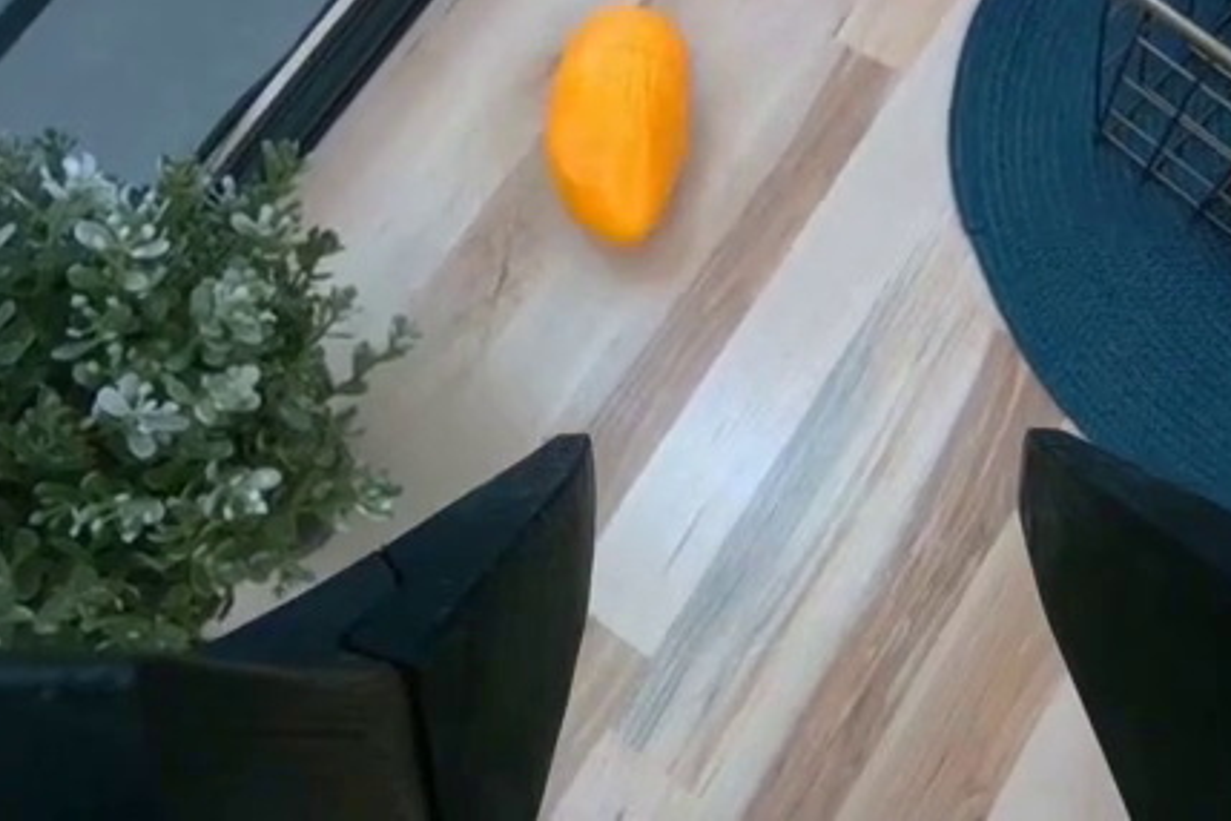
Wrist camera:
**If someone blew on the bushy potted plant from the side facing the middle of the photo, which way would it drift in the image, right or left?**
left

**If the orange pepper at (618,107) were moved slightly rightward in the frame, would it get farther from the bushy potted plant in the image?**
yes

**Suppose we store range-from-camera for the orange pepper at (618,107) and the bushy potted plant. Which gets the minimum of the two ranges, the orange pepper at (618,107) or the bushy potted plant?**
the bushy potted plant

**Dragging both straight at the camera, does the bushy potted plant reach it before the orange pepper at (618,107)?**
yes

